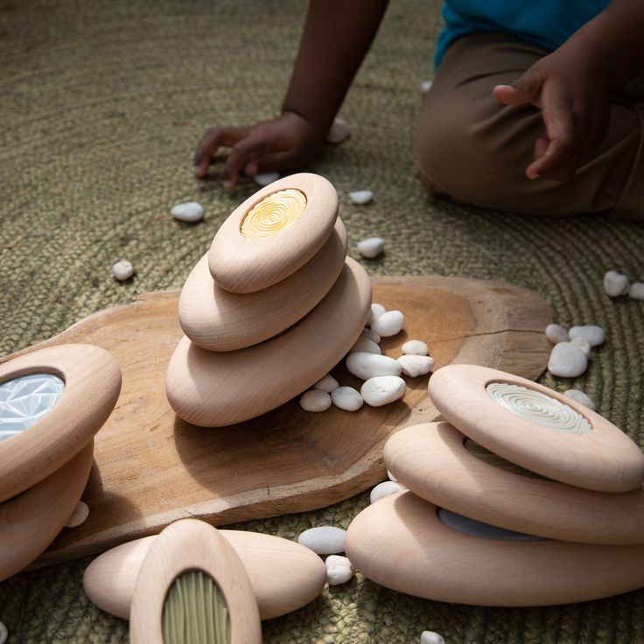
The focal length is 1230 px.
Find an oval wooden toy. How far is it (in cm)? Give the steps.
Location: (258, 556)
Opposite edges: (83, 577), (325, 570)
Size in the image = sqrt((325 - 83)**2 + (577 - 570)**2) = 242 px
Physical size ~ 13.2 cm
Distance = focal length * physical size / size in the image = 1230 * 13.2 / 242 = 67.1 cm
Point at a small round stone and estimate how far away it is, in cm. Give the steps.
Location: (324, 540)
Opposite edges: (297, 538), (346, 540)
Size in the image = sqrt((346 - 297)**2 + (540 - 538)**2) = 49 px
Physical size ~ 2.8 cm
Distance = focal length * physical size / size in the image = 1230 * 2.8 / 49 = 70.3 cm
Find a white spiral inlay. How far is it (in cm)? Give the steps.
Location: (538, 408)
Opposite edges: (486, 387), (591, 430)
Size in the image = sqrt((591 - 486)**2 + (430 - 387)**2) = 113 px
Physical size ~ 6.4 cm
Distance = focal length * physical size / size in the image = 1230 * 6.4 / 113 = 69.7 cm
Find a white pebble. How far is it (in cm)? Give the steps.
Location: (372, 365)
Opposite edges: (346, 362), (402, 368)
Size in the image = sqrt((402 - 346)**2 + (368 - 362)**2) = 56 px
Physical size ~ 3.6 cm
Distance = focal length * physical size / size in the image = 1230 * 3.6 / 56 = 79.1 cm
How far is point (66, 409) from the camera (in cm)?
66.4
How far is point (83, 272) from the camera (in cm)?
89.3
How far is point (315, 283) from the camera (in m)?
0.759
